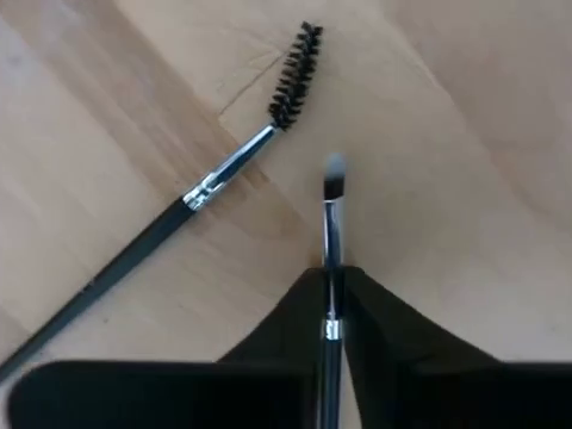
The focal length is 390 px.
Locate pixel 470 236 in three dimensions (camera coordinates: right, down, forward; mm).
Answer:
(45, 5, 93)

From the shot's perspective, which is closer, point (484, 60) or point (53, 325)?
point (484, 60)

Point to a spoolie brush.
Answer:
(175, 207)

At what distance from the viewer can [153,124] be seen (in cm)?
9.3

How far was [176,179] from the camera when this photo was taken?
97mm

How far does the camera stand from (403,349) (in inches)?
2.44

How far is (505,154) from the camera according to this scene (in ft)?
0.284

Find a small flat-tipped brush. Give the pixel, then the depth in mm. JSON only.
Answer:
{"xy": [333, 227], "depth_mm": 96}

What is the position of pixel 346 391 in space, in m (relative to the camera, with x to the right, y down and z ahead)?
(0.017, 0.050, 0.107)

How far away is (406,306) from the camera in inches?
3.02

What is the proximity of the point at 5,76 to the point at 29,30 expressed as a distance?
13mm

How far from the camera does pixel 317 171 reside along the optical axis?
93 mm

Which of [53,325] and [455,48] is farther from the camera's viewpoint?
[53,325]

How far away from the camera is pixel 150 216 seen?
0.101 m

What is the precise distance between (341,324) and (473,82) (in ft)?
0.210

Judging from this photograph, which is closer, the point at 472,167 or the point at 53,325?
the point at 472,167

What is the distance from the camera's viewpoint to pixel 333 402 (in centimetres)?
10.7

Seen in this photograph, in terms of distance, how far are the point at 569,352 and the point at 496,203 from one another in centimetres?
4.8

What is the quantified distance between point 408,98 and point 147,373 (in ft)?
0.248
